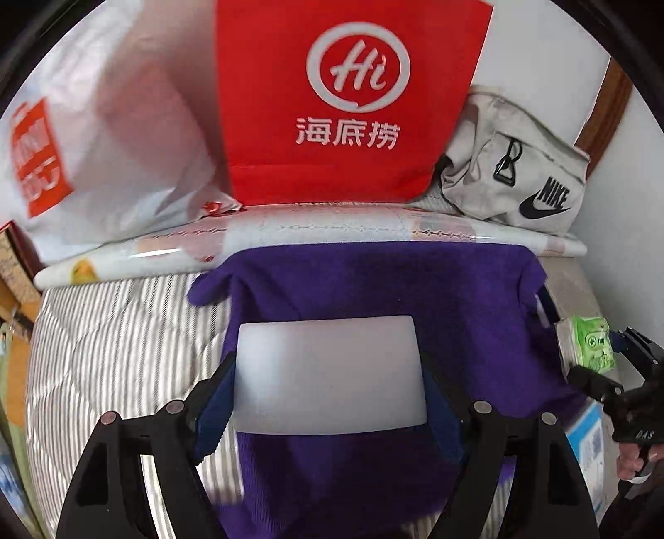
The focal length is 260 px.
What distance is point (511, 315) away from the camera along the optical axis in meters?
0.224

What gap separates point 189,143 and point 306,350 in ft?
0.679

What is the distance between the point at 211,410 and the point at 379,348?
71 millimetres

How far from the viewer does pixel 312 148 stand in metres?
0.209

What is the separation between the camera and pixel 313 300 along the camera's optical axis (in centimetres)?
19.6

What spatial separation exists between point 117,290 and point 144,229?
2.76 inches

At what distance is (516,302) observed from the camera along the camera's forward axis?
0.234 metres

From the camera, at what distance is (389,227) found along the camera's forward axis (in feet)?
0.705

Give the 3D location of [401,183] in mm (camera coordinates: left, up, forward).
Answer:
(-82, 115, 258)

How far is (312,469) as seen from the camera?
0.450ft

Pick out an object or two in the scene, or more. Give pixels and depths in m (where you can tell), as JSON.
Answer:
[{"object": "white sponge", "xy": [329, 373], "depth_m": 0.100}, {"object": "Miniso bag", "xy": [83, 137]}, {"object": "purple cloth", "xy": [373, 282], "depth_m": 0.212}]

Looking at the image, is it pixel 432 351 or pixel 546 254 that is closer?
pixel 432 351

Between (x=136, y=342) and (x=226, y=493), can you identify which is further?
(x=136, y=342)

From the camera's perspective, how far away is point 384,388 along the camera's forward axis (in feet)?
0.319

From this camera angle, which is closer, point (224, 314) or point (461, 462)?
point (461, 462)

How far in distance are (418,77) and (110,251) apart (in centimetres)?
31.2

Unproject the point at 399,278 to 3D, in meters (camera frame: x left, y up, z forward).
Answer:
(-0.063, 0.008, 0.219)

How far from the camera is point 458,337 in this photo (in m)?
0.205
